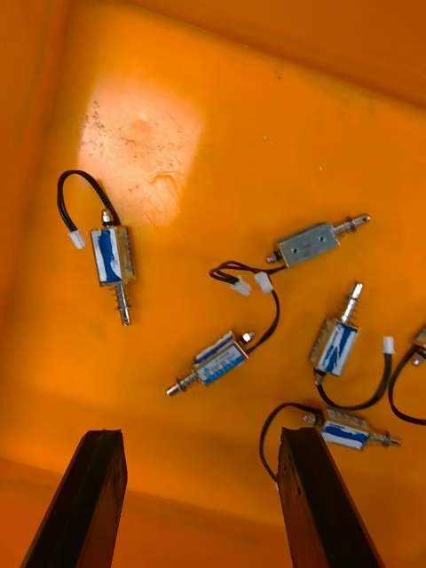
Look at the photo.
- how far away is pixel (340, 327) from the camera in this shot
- 18.9 cm.
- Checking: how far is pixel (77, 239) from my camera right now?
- 16.0 cm.
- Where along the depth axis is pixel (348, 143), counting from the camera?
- 18.6 cm.
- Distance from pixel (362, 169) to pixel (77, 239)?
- 15.3 cm.
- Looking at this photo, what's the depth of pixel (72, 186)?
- 18.8 cm.
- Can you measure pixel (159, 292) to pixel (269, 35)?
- 14.2 cm.
